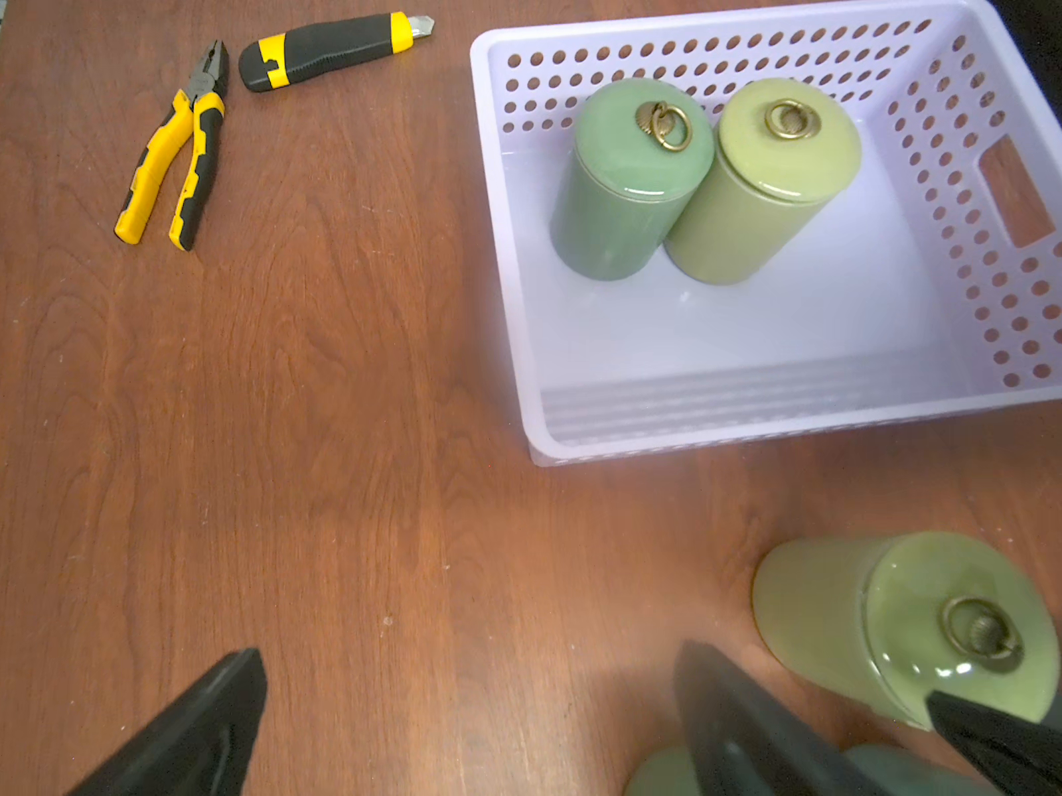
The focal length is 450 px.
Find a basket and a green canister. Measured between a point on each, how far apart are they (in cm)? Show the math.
Basket: at (936, 302), depth ≈ 32.1 cm
Green canister: at (644, 134), depth ≈ 24.5 cm
Difference across the image ≈ 25.0 cm
Depth difference = 32.1 − 24.5 = 7.6 cm
Distance = √(difference across the image² + depth difference²) = √(25.0² + 7.6²) = 26.1 cm
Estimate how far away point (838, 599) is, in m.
0.208
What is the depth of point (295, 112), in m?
0.360
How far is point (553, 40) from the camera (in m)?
0.286
